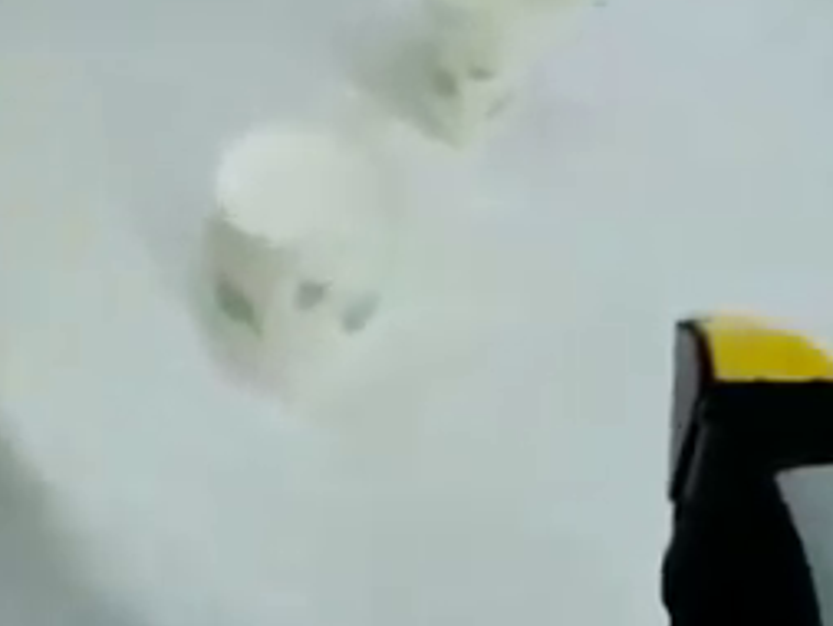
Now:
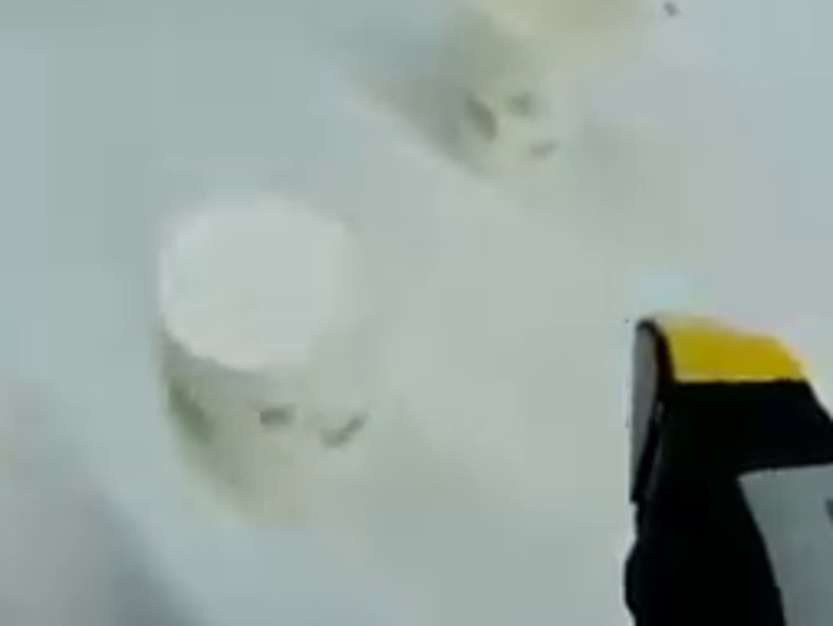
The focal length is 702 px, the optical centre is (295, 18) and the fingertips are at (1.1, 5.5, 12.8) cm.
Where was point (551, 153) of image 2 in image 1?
[505, 111]
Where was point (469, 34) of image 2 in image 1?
[432, 13]
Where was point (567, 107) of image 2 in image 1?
[520, 76]
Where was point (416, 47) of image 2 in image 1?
[383, 31]
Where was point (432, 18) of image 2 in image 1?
[398, 4]
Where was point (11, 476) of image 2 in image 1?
[44, 402]
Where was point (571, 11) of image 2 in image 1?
out of view
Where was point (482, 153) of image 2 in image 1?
[445, 115]
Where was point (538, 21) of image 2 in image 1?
out of view
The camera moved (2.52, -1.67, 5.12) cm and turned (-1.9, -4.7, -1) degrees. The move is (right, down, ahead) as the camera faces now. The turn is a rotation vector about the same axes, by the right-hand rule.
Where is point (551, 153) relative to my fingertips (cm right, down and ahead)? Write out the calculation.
Same point in image 1: (505, 111)
Lens distortion: large, but it mostly cancels out here
With the camera's turn undone = (505, 111) rotated by (1.9, 4.7, 1) degrees = (567, 94)
Shift in y = 94 - 153 = -59 px
Pixels from centre = 94 - 18 = 76 px
Depth = (focal length * move down - pixels from centre * move ahead) / shift = (702 * (-1.67) - 76 * 5.12) / (-59) = (-1172.34 - 389.12) / (-59) = -1561.46 / (-59) = 26.5 cm
Right of the camera ≈ 10.2 cm
Down from the camera ≈ 5.4 cm
From the fingertips = (right, down, depth) - fingertips = (10.2, 5.4, 26.5) - (1.1, 5.5, 12.8) = (9.1, -0.1, 13.7) cm
Between the fingers? no
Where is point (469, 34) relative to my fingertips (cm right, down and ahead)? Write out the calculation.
Same point in image 1: (432, 13)
Lens distortion: small
With the camera's turn undone = (432, 13) rotated by (1.9, 4.7, 1) degrees = (493, -8)
Shift in y = -8 - 34 = -42 px
Pixels from centre = -8 - 18 = -26 px
Depth = (focal length * move down - pixels from centre * move ahead) / shift = (702 * (-1.67) - (-26) * 5.12) / (-42) = (-1172.34 - (-133.12)) / (-42) = -1039.22 / (-42) = 24.7 cm
Right of the camera ≈ 6.3 cm
Down from the camera ≈ 0.6 cm
From the fingertips = (right, down, depth) - fingertips = (6.3, 0.6, 24.7) - (1.1, 5.5, 12.8) = (5.2, -4.9, 11.9) cm
Between the fingers? no
